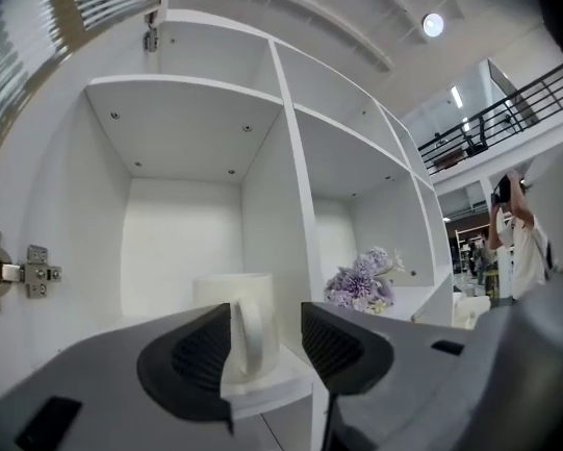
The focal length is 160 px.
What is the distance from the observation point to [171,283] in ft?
0.865

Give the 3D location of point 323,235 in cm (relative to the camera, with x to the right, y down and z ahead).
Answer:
(12.7, 3.1, 47.3)

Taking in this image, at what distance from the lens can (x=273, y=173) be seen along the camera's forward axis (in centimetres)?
21.0

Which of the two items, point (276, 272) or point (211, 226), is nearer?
point (276, 272)

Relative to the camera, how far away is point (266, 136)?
0.232 metres

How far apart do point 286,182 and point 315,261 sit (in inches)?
3.64

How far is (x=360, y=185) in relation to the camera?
441 mm

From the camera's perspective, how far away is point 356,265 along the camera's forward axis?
0.889 feet

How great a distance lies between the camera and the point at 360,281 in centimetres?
26.1

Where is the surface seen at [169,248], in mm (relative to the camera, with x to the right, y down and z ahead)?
(-233, 47, 277)

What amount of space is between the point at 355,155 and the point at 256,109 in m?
0.221

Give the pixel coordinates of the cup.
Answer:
[230,299]

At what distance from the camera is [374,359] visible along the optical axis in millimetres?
38

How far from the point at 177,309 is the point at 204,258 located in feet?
0.405

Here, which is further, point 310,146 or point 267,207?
point 310,146

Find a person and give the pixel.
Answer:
[517,237]

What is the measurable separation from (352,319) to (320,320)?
0.017m

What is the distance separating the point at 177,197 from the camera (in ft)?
1.008

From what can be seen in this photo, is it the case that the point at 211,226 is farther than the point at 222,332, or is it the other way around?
the point at 211,226
